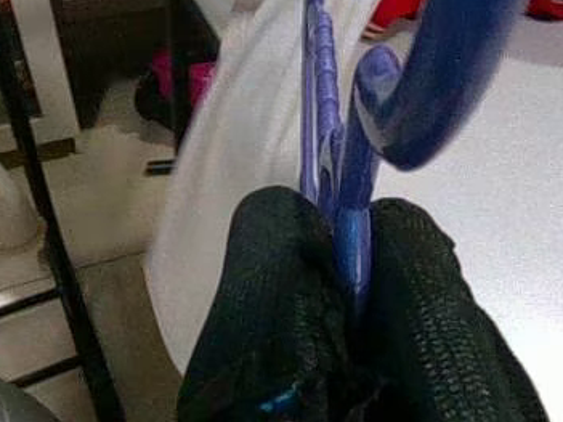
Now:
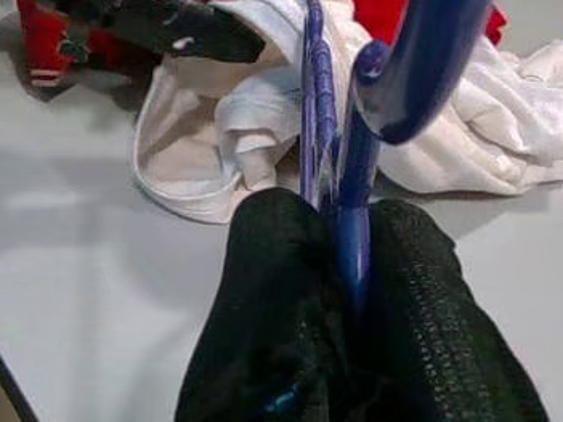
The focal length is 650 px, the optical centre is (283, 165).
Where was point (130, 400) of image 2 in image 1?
hidden
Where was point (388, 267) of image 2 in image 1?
on the gripper
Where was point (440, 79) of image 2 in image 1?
on the gripper
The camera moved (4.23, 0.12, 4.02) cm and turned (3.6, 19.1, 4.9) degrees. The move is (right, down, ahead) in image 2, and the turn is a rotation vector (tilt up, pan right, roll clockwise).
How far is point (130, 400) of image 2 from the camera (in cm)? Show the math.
Match in image 1: hidden, so can't triangulate
Depth ≈ 22.5 cm
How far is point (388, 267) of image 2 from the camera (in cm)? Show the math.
Match in image 1: it moves with the camera, so can't triangulate
Depth ≈ 7.3 cm
